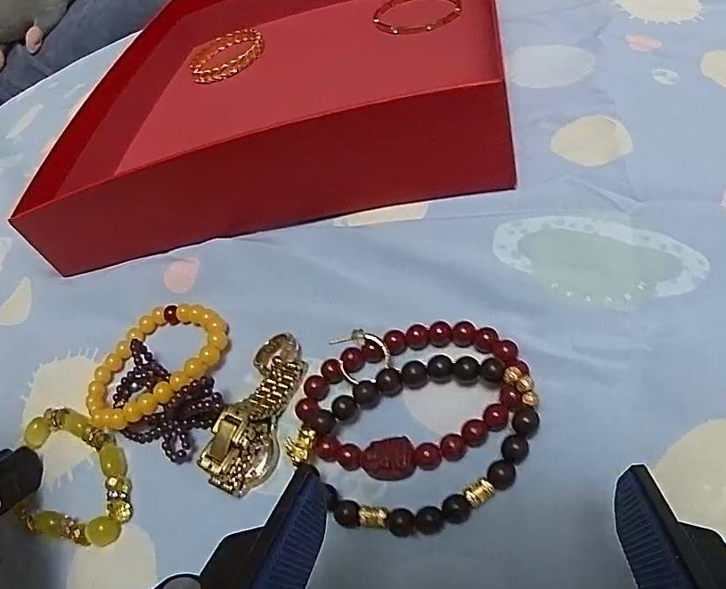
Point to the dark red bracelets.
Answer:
(433, 421)

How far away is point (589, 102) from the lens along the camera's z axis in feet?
0.740

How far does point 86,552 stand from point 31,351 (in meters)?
0.122

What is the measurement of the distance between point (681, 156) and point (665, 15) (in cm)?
13.9

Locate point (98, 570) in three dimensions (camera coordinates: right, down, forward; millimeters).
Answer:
(-101, 95, 166)

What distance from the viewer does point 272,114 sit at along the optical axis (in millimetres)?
297

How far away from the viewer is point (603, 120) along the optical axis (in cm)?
21.6

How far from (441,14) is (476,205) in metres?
0.183

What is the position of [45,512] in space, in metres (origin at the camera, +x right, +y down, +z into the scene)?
(-0.133, 0.082, 0.185)

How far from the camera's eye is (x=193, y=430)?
18.7cm

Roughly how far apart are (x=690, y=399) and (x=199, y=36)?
1.392 ft

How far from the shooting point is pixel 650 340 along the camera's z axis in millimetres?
151

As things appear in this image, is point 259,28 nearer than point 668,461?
No

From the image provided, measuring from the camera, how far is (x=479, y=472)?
14.7cm

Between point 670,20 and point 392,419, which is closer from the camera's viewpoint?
point 392,419

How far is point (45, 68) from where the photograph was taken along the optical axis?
3.123ft

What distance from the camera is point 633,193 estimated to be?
0.611 feet
